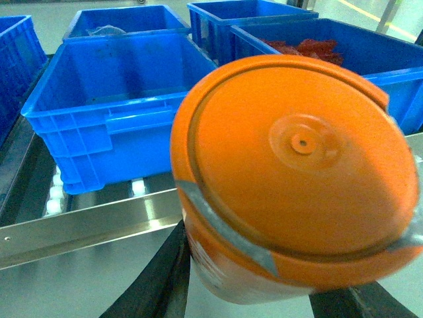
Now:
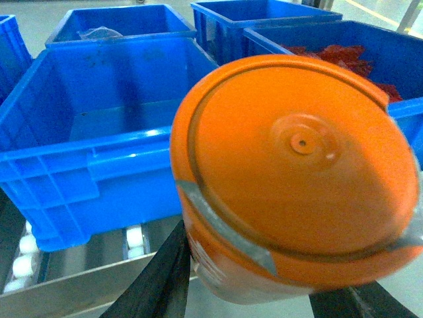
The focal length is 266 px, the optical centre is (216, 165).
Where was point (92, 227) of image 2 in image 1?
[106, 177]
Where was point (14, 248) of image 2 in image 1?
[45, 196]
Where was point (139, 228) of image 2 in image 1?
[141, 180]
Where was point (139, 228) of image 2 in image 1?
[141, 181]
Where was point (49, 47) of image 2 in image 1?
[66, 41]
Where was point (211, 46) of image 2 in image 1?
[205, 43]
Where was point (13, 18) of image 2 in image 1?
[29, 18]
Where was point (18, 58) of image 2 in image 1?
[34, 53]
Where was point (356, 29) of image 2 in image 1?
[330, 26]
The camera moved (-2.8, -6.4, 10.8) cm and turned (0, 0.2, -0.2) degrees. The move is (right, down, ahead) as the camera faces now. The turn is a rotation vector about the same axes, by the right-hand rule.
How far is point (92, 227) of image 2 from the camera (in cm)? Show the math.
Match in image 1: (106, 177)
Lens distortion: small
With the camera's turn undone = (106, 177) rotated by (0, -0.2, 0.2) degrees = (105, 177)
Shift in y = 177 - 227 = -50 px
Pixels from centre = 177 - 165 = 12 px
Depth = (focal length × move down - pixels from centre × move ahead) / shift = (266 × (-6.4) - 12 × 10.8) / (-50) = (-1702.4 - 129.6) / (-50) = -1832 / (-50) = 36.6 cm
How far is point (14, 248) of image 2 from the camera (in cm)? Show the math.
Match in image 1: (45, 196)
Lens distortion: small
With the camera's turn undone = (45, 196) rotated by (0, -0.2, 0.2) degrees = (44, 195)
Shift in y = 195 - 248 = -53 px
Pixels from centre = 195 - 165 = 30 px
Depth = (focal length × move down - pixels from centre × move ahead) / shift = (266 × (-6.4) - 30 × 10.8) / (-53) = (-1702.4 - 324) / (-53) = -2026.4 / (-53) = 38.2 cm
